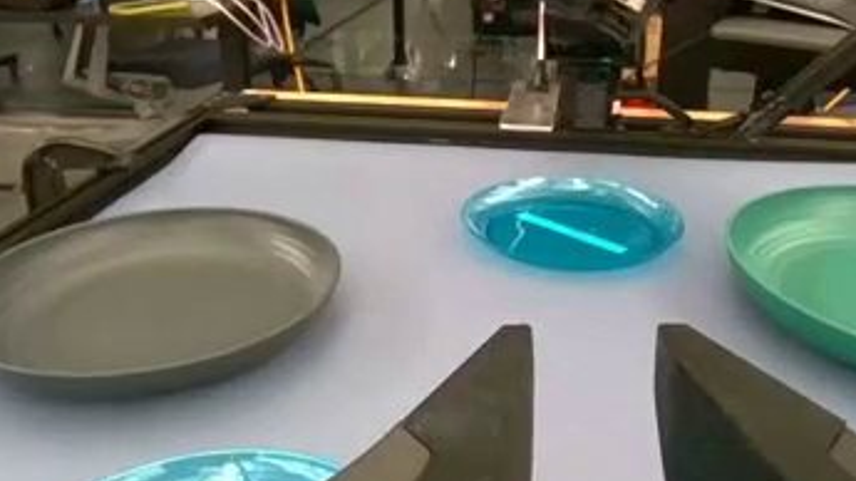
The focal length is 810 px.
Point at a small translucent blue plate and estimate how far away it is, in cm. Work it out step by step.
Pixel: (561, 221)
Edge pixels: (462, 214), (680, 233)
Size in the image = sqrt((680 - 462)^2 + (233 - 214)^2) = 219 px
Actual size ≈ 15.3 cm
Depth = focal length * actual size / size in the image = 810 * 15.3 / 219 = 56.6 cm
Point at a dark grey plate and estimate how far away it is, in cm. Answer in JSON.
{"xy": [142, 303], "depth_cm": 46.1}
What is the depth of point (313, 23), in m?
3.041
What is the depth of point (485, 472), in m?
0.065
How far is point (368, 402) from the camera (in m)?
0.379
